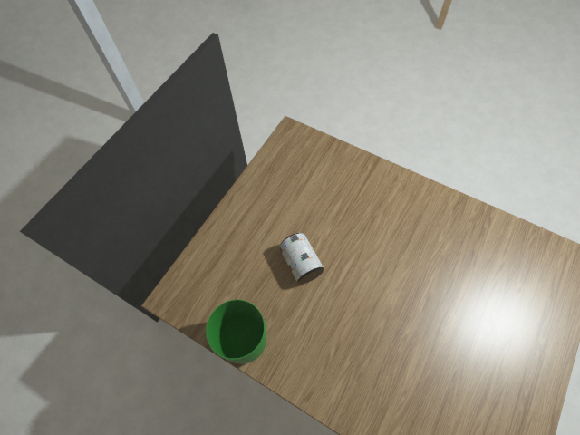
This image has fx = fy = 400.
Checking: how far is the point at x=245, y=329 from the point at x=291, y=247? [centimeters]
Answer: about 22.4 cm
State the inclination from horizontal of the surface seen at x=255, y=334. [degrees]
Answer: about 0°
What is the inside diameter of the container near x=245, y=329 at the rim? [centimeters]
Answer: about 12.0 cm
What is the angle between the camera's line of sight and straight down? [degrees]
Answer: about 27°
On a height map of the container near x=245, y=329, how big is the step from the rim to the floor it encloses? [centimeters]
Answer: about 12.3 cm
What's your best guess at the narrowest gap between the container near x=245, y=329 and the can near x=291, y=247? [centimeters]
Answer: about 12.4 cm
